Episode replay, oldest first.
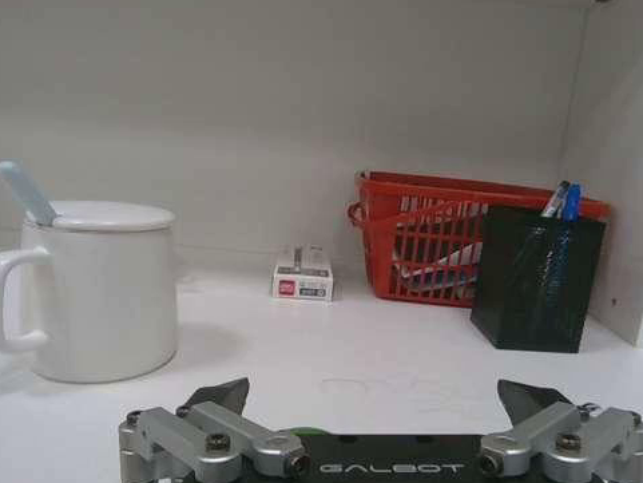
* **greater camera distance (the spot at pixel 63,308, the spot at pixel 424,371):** The spot at pixel 424,371.
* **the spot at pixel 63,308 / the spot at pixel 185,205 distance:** 38.3 centimetres.
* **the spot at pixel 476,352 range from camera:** 39.8 centimetres.
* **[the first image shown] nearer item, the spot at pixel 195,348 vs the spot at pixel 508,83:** The spot at pixel 195,348.
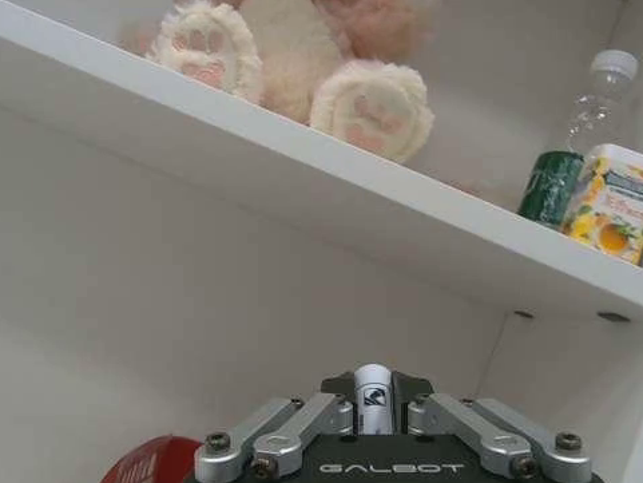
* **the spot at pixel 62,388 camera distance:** 47.5 centimetres.
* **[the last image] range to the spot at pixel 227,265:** 48.9 centimetres.
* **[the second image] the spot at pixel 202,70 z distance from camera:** 31.1 centimetres.
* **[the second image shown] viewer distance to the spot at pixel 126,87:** 26.1 centimetres.
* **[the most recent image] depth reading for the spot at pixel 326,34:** 40.5 centimetres.
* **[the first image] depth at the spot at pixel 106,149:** 65.9 centimetres.
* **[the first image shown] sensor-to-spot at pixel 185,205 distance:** 66.7 centimetres.
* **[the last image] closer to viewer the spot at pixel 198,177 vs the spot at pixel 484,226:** The spot at pixel 484,226.
